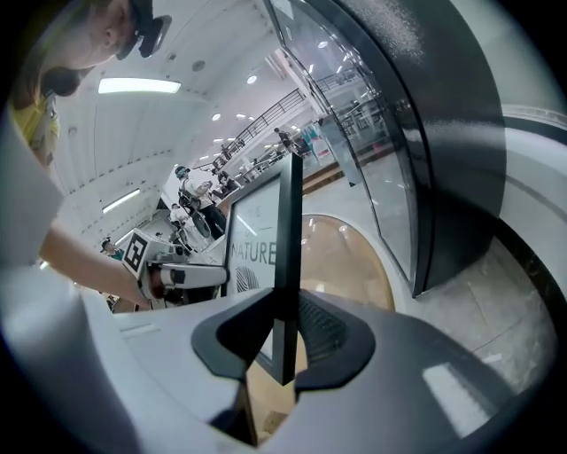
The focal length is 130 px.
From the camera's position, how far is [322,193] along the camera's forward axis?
5.739ft

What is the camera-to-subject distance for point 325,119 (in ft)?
3.58

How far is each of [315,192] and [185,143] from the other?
12.406 ft

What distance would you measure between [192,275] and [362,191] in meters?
1.40

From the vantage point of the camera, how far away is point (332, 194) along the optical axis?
154.4 centimetres

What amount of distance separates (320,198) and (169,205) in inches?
199.81

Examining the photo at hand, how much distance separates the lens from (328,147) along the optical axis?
6.635 ft

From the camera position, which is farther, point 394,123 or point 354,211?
point 354,211

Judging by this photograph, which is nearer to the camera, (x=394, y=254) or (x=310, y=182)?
(x=394, y=254)

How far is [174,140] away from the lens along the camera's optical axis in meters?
2.49

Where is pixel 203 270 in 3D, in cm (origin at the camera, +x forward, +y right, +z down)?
(17.0, -12.0, 7.0)

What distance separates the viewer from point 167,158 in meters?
2.87

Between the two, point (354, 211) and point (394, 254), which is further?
point (354, 211)

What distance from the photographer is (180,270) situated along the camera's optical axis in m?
0.15

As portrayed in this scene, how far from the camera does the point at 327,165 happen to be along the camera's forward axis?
211.8 centimetres

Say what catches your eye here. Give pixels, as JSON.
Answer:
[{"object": "dark curved glass wall", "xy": [417, 142]}]

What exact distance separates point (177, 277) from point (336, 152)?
1.54 meters

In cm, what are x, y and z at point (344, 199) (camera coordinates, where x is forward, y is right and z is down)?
(129.1, 59.7, -23.4)
